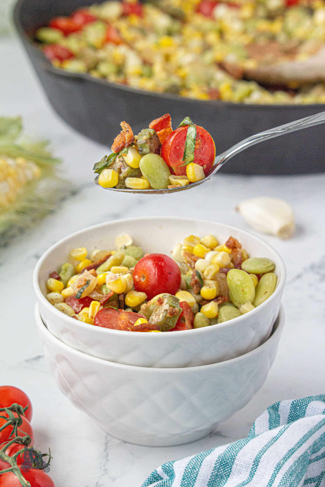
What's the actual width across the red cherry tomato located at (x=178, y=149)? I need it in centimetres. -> 2.5 centimetres
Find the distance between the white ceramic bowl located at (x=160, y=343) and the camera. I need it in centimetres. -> 35.3 centimetres
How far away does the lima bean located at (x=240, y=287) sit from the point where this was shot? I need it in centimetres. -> 40.3 centimetres
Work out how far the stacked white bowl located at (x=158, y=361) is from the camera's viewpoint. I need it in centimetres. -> 36.1 centimetres
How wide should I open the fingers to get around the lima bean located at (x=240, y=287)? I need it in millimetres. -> 13 millimetres
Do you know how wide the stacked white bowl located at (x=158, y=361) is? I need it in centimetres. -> 11.3 centimetres
